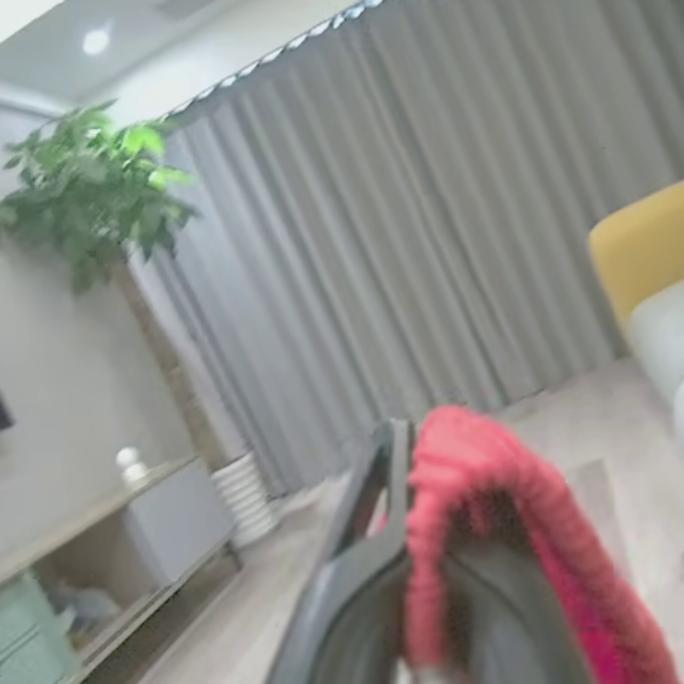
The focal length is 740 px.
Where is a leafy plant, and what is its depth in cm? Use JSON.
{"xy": [92, 210], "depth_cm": 289.8}
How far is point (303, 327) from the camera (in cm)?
374.3
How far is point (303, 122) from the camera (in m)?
3.569
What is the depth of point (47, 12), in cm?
286.6
